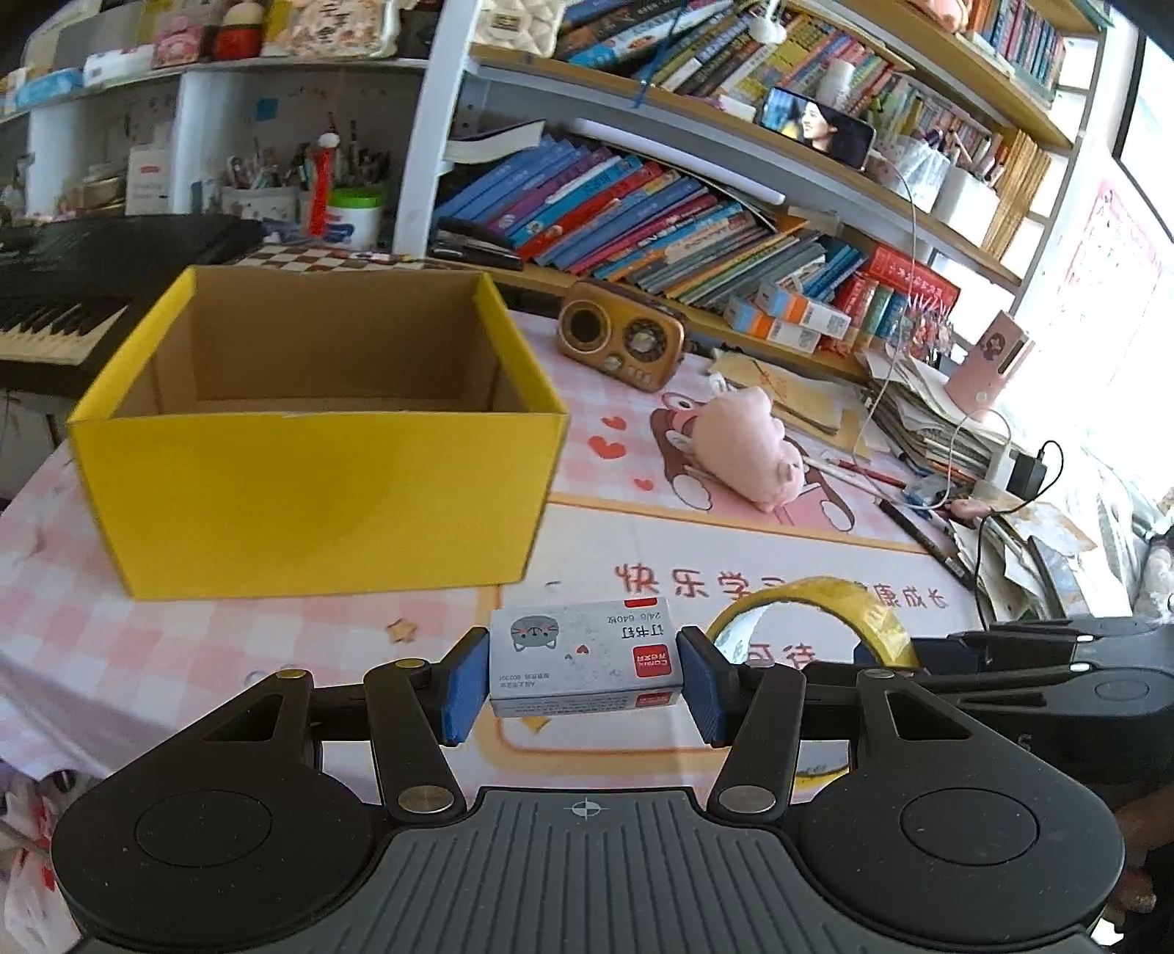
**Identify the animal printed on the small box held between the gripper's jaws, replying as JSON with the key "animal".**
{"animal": "cat"}

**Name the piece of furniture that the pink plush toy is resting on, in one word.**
Desk

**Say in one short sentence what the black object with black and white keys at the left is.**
It is a piano-style musical keyboard.

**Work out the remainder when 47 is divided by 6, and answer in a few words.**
The remainder is 5.

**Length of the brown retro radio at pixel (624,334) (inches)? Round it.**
5 inches

